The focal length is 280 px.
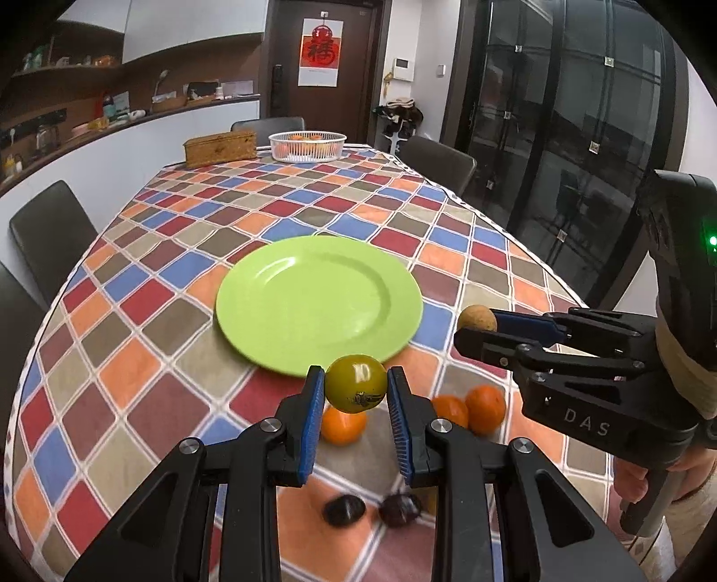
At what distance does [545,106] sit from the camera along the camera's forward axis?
89.4 centimetres

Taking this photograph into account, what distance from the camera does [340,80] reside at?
1776 mm

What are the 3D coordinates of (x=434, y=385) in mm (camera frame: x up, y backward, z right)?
(-73, -236, 72)

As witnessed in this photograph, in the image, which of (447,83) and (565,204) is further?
(447,83)

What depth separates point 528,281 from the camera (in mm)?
388

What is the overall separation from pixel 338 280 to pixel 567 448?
12.55 inches

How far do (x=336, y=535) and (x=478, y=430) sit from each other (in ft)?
0.439

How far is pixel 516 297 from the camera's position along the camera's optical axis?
0.351 metres

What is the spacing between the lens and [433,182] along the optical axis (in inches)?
27.97

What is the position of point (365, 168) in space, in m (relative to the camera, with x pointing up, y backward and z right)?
(0.406, -0.752, 0.030)

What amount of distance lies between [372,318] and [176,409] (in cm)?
21.1

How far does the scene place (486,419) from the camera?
0.605 feet

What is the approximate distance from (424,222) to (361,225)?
0.129 meters

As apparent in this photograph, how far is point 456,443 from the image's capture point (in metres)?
0.065

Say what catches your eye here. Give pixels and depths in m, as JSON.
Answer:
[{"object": "green plate", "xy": [319, 303], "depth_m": 0.295}, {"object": "checked tablecloth", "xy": [134, 313], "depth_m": 0.257}, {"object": "yellow-green fruit", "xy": [355, 383], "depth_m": 0.109}]

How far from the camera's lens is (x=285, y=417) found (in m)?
0.083

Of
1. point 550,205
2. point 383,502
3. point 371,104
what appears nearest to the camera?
point 383,502

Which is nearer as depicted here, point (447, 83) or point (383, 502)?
point (383, 502)
